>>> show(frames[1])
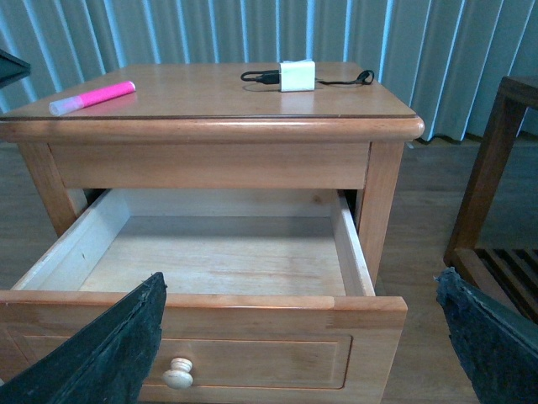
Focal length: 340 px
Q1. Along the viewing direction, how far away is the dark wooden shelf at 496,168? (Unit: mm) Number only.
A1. 743

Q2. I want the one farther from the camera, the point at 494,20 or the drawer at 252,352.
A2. point at 494,20

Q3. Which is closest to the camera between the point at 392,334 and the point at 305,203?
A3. point at 392,334

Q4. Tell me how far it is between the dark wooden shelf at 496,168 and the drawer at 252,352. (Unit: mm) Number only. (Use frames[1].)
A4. 727

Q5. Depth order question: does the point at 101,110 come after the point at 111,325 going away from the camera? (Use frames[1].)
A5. Yep

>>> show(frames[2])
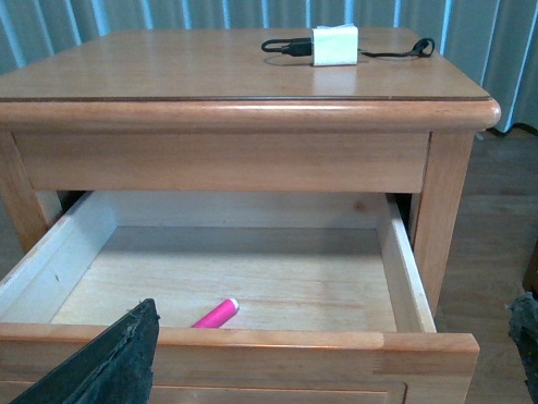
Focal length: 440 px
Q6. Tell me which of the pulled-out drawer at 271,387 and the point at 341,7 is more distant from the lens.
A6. point at 341,7

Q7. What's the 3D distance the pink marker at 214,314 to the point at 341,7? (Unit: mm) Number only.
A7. 1419

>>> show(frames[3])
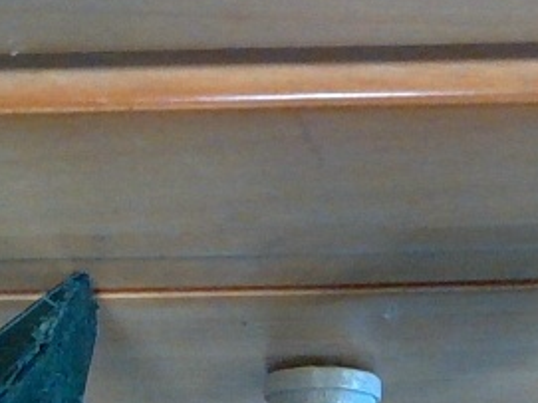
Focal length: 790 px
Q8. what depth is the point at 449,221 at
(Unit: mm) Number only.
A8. 84

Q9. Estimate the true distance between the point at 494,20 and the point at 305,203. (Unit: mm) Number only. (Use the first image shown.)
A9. 1477

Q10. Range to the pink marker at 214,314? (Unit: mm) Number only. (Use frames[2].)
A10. 407

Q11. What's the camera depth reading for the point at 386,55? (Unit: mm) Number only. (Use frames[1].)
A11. 1561

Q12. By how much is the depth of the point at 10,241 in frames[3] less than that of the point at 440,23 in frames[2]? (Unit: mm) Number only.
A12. 1441

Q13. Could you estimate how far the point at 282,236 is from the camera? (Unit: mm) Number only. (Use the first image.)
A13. 506

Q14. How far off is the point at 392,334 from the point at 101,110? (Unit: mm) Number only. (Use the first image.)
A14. 384

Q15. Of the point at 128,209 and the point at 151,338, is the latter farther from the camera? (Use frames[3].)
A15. Yep

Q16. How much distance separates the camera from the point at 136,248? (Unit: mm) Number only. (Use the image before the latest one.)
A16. 528

